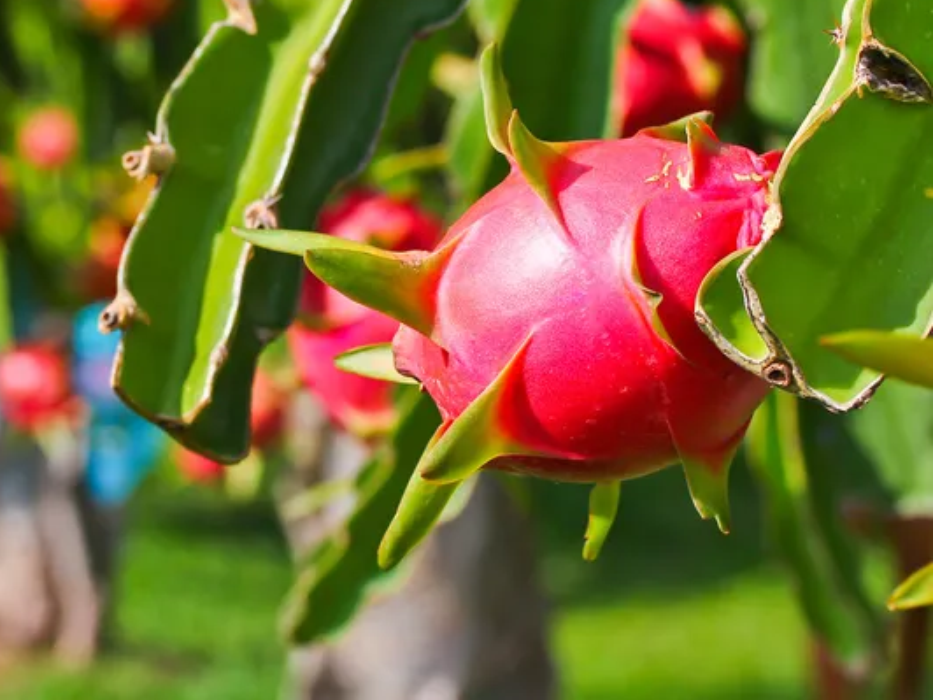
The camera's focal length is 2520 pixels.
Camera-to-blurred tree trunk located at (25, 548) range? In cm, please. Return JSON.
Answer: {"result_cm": 343}
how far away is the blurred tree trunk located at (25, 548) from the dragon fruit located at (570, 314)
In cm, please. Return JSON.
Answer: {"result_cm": 287}
